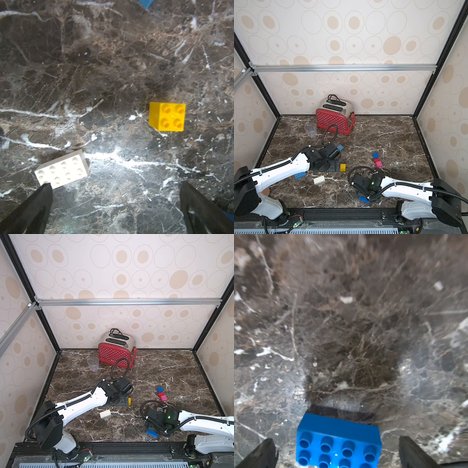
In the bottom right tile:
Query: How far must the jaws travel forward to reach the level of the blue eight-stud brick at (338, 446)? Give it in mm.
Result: 8
